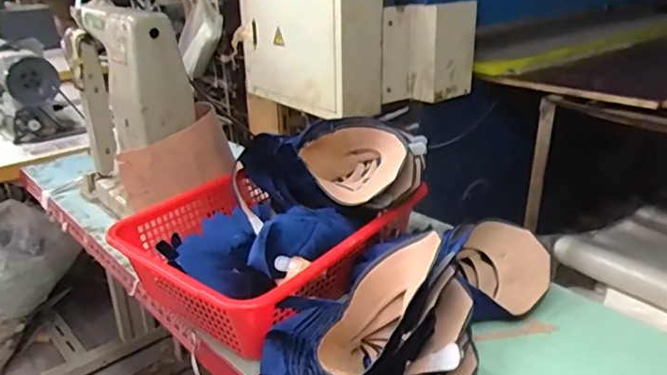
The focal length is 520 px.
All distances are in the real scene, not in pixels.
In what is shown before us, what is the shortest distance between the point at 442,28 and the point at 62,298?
4.977 feet

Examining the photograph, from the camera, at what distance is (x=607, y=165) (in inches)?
80.83

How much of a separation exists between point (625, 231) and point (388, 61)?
100.1cm

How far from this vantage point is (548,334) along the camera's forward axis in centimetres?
69.5

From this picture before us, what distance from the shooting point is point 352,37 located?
1274 mm

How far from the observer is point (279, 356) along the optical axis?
0.567 m

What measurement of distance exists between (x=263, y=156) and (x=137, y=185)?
21.7 cm

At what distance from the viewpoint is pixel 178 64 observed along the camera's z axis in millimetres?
834

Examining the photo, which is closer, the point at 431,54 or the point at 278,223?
the point at 278,223

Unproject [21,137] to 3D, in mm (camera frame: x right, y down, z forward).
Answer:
(-859, -137, 1415)

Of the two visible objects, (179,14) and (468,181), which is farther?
(179,14)

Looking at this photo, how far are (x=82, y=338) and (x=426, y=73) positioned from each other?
1371 mm

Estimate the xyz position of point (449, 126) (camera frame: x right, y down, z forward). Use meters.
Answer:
(0.330, -0.174, 1.512)

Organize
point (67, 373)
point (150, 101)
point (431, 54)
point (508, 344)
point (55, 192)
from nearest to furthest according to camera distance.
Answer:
point (508, 344), point (150, 101), point (55, 192), point (431, 54), point (67, 373)

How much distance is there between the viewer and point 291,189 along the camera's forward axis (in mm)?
812

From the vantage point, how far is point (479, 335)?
686 millimetres

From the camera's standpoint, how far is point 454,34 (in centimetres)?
133.8

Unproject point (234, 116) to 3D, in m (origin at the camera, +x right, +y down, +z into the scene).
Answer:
(-0.491, -0.353, 2.581)

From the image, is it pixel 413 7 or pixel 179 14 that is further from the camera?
pixel 179 14

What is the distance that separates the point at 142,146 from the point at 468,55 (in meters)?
0.911

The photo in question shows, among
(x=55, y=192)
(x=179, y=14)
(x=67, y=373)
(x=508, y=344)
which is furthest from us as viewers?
(x=179, y=14)

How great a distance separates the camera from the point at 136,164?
0.837 m

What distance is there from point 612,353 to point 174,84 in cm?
73.0
